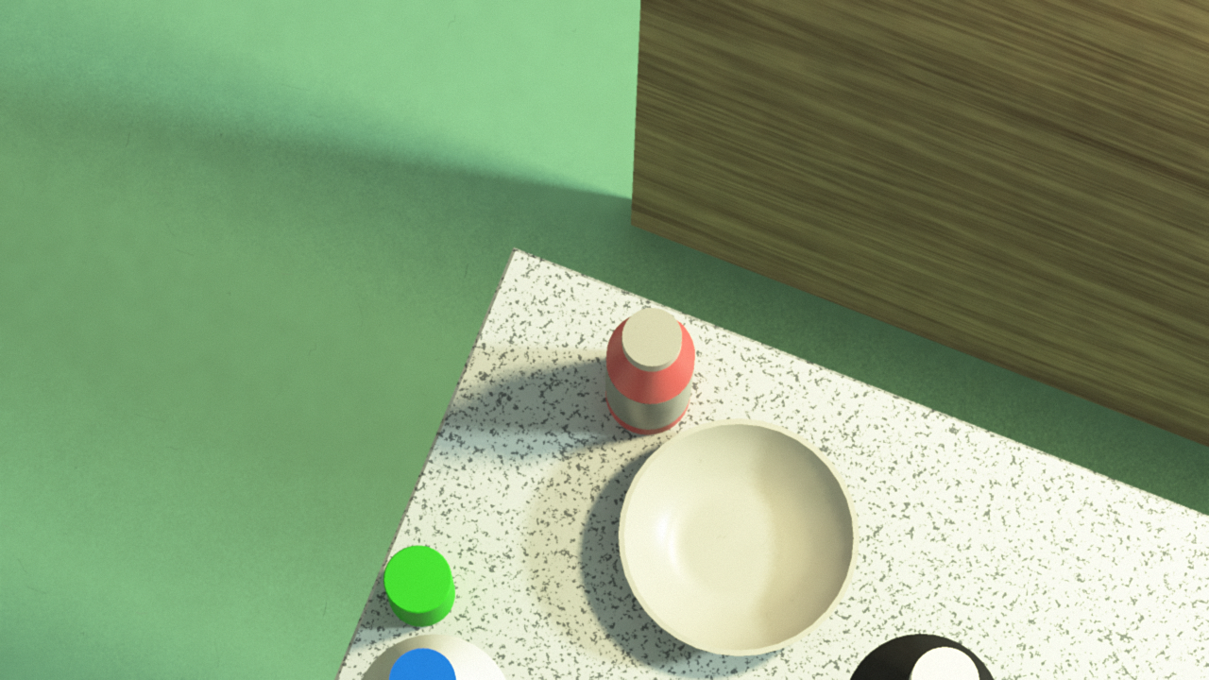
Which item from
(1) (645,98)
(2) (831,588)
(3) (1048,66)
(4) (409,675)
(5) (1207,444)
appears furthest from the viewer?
(5) (1207,444)

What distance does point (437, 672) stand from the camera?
5.411 ft

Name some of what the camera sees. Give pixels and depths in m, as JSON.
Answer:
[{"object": "cylinder", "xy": [419, 586], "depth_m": 1.912}]

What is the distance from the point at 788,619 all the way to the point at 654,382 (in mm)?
159

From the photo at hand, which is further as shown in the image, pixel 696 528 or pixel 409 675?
pixel 696 528

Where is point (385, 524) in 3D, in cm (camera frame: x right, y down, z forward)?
(-16.1, 13.6, 273.6)

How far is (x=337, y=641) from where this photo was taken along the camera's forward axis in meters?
2.717

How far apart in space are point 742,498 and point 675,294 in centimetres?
81.6

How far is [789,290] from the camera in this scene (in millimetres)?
2777

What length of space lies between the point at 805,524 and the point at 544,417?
151mm

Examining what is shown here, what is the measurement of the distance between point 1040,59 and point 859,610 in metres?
0.342

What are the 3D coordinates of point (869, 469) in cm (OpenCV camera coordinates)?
(14.1, 6.9, 197.7)

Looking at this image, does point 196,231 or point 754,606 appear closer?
point 754,606

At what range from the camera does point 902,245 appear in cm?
255.1

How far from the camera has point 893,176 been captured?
94.63 inches

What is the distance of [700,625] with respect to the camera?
1943 mm

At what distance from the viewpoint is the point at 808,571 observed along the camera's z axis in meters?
1.957

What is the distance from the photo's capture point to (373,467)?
2.746m
